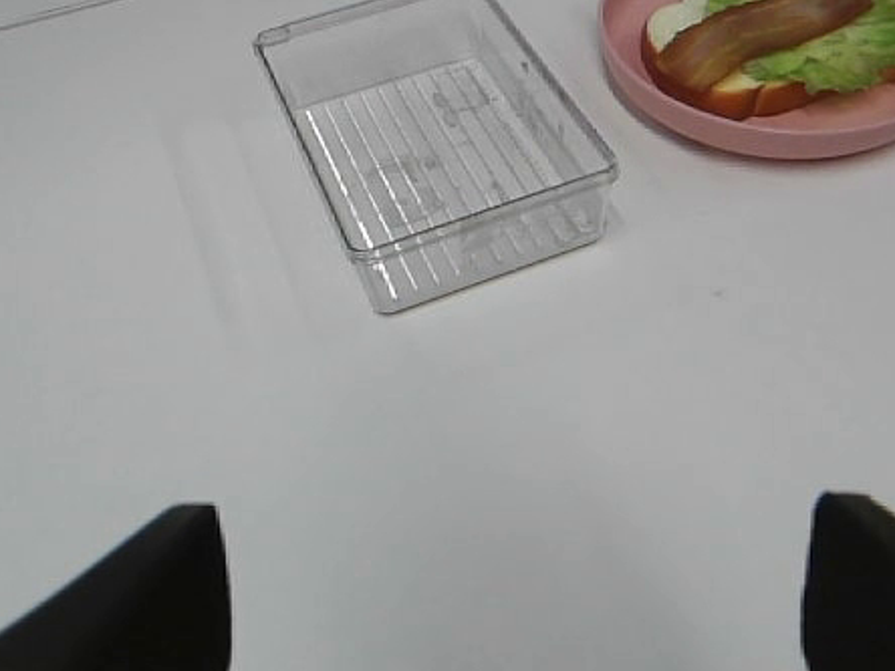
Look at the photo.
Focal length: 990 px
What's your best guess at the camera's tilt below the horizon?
Roughly 50 deg.

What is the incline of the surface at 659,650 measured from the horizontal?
Roughly 0 deg.

